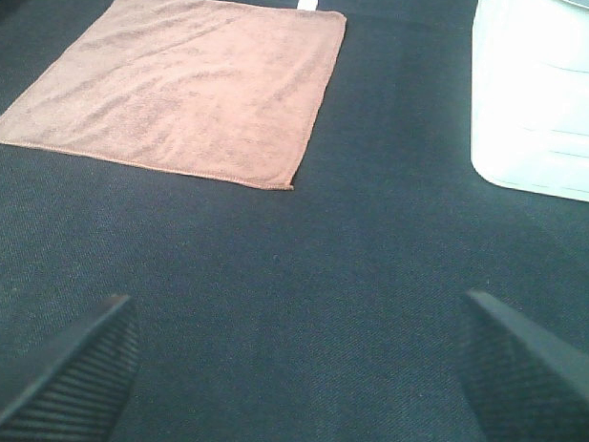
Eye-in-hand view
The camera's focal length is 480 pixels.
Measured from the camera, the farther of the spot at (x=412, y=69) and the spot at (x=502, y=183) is the spot at (x=412, y=69).
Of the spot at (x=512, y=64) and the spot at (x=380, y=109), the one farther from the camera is the spot at (x=380, y=109).
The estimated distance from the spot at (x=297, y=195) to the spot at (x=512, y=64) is 0.208 m.
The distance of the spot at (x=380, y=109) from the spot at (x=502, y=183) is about 0.149 m.
